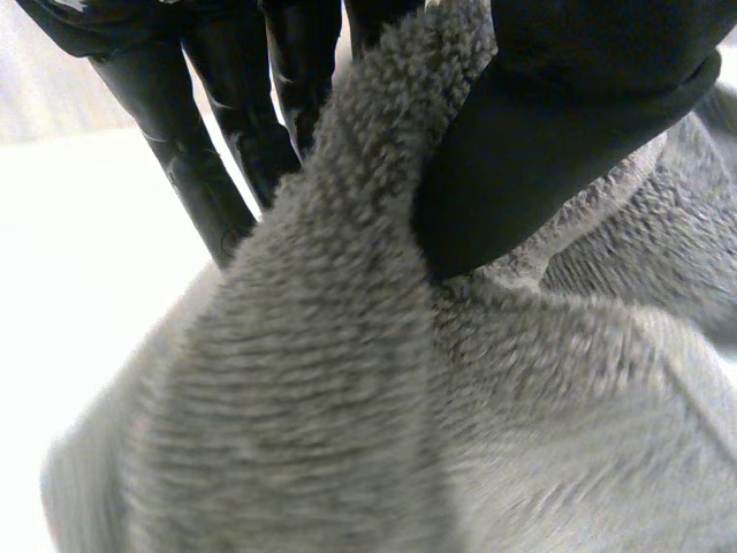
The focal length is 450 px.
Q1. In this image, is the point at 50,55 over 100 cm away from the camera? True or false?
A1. false

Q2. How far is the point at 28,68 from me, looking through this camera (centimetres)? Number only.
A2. 57

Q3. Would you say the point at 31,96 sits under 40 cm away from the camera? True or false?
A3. false

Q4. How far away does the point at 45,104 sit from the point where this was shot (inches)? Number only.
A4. 23

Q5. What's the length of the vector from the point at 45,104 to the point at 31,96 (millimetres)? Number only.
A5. 16

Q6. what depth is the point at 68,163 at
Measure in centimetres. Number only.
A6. 60

